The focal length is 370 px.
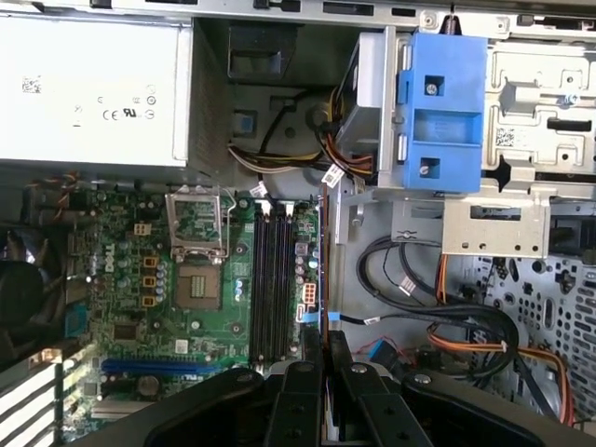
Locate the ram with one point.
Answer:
(324, 261)

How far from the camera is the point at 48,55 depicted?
0.199 metres

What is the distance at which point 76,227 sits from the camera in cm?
34.0

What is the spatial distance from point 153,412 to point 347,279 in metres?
0.289

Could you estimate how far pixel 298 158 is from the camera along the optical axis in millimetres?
347

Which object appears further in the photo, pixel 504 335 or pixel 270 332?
pixel 270 332

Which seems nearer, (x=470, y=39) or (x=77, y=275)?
(x=470, y=39)

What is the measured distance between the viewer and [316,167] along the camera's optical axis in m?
0.345

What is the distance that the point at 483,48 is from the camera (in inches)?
7.60

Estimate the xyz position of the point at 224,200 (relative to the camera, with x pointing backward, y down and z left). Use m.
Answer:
(-0.333, -0.025, 0.067)

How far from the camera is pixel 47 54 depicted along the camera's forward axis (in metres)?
0.199

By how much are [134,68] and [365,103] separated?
128mm

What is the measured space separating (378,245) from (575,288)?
159 mm

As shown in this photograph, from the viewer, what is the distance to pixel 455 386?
101 millimetres

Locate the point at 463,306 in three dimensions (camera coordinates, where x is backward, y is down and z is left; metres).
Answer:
(-0.319, 0.069, -0.143)

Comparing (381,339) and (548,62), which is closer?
(548,62)

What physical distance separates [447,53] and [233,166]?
214 mm

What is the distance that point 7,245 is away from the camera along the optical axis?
0.766ft
